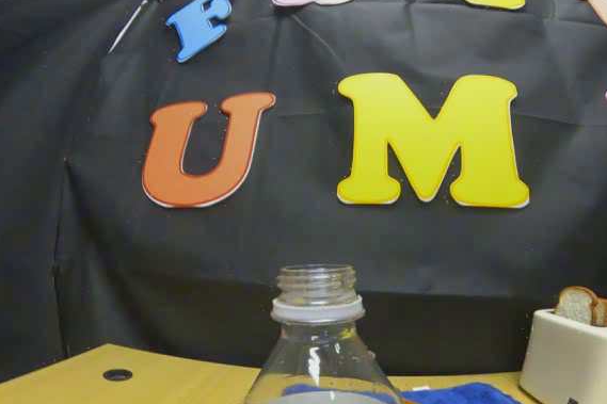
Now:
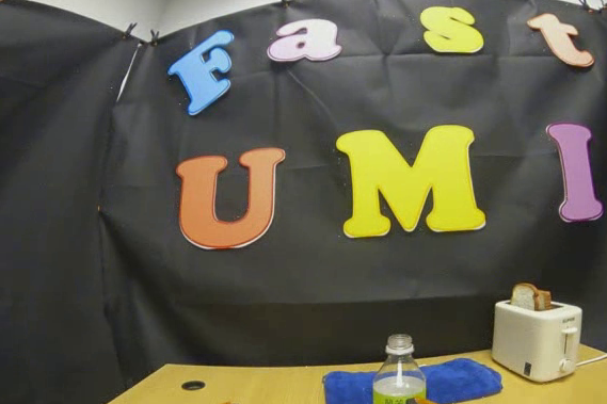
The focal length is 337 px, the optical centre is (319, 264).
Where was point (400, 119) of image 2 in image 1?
[423, 65]
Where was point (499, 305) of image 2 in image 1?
[539, 314]
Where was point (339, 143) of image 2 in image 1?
[343, 86]
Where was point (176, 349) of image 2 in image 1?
[127, 328]
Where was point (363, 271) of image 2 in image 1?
[358, 249]
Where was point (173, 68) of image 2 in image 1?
[171, 19]
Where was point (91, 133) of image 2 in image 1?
[73, 82]
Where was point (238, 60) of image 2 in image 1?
[240, 7]
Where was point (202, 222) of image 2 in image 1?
[166, 175]
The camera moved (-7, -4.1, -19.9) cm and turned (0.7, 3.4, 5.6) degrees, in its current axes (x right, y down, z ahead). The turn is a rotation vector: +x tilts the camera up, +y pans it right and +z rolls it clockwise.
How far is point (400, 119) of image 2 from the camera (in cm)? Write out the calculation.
Match in image 1: (423, 65)
Lens distortion: too large to triangulate
Depth by eye ≈ 71.3 cm
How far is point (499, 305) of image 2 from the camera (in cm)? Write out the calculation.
Match in image 1: (539, 314)
Lens distortion: too large to triangulate
Depth by eye ≈ 66.5 cm
